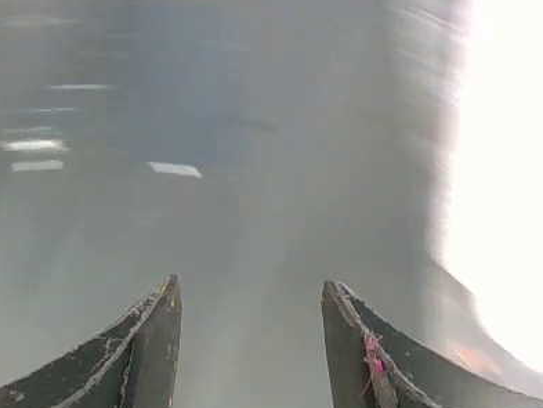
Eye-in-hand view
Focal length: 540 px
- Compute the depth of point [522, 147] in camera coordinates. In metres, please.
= 0.374
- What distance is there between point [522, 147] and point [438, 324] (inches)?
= 5.7
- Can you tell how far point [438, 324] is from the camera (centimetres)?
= 31.6
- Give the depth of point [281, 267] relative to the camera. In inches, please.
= 11.3
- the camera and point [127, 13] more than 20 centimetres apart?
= yes
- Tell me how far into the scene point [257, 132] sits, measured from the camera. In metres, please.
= 0.284
